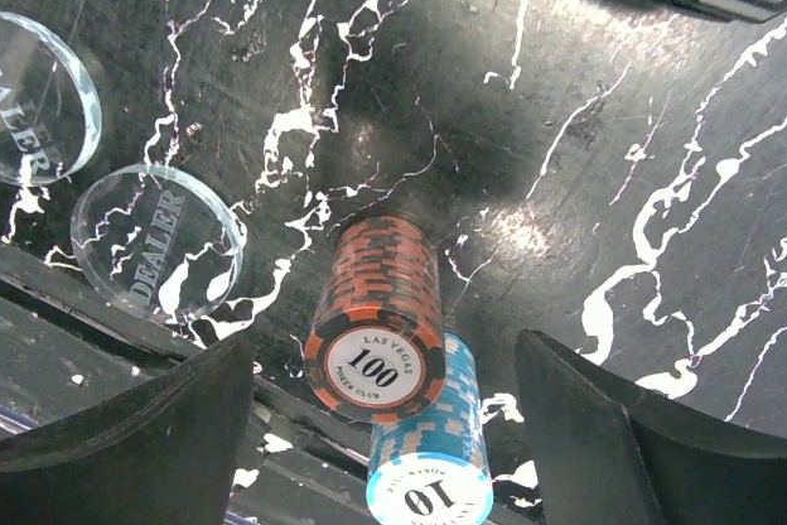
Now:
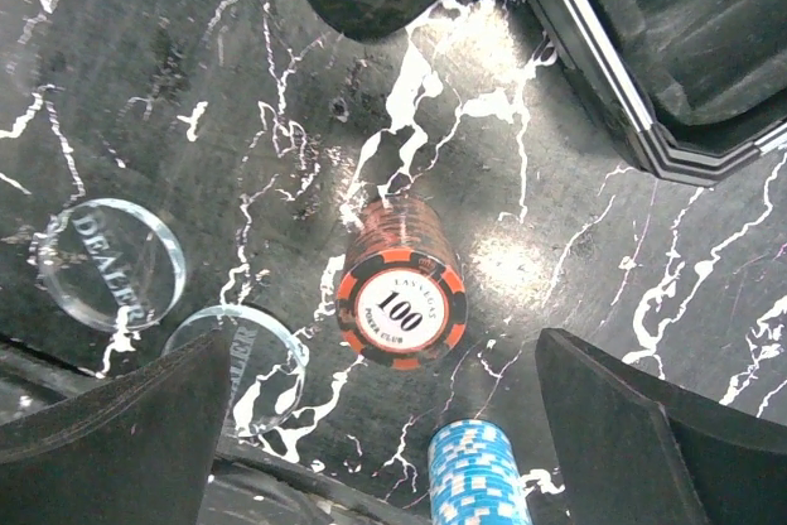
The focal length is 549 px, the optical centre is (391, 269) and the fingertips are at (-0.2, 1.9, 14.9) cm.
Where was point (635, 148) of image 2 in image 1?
out of view
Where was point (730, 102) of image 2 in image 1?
out of view
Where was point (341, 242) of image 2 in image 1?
[289, 95]
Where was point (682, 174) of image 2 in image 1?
out of view
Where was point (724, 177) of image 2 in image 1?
[784, 10]
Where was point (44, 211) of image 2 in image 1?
out of view
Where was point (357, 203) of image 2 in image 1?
[311, 45]
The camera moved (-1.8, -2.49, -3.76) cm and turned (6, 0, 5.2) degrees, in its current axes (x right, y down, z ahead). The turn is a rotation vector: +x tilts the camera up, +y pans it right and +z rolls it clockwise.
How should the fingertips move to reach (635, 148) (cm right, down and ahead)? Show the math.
Match in image 1: out of view, so can't triangulate
Estimated depth ≈ 17.0 cm
Right of the camera = (x - centre x) × depth / focal length = (635 - 391) × 17.0 / 549 = 7.6 cm
Down from the camera = (y - centre y) × depth / focal length = (148 - 269) × 17.0 / 549 = -3.7 cm
From the fingertips = (right, down, depth) - fingertips = (7.6, -3.7, 17.0) - (-0.2, 1.9, 14.9) = (7.8, -5.6, 2.1) cm
Would closing now pinch that exact spot? no
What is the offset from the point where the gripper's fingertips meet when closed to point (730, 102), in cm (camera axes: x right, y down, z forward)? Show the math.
Match in image 1: out of view, so can't triangulate
Estimated depth ≈ 16.7 cm
Right of the camera ≈ 10.5 cm
Down from the camera ≈ -5.1 cm
From the fingertips = (right, down, depth) - fingertips = (10.5, -5.1, 16.7) - (-0.2, 1.9, 14.9) = (10.7, -7.0, 1.8) cm
Would closing now pinch that exact spot? no
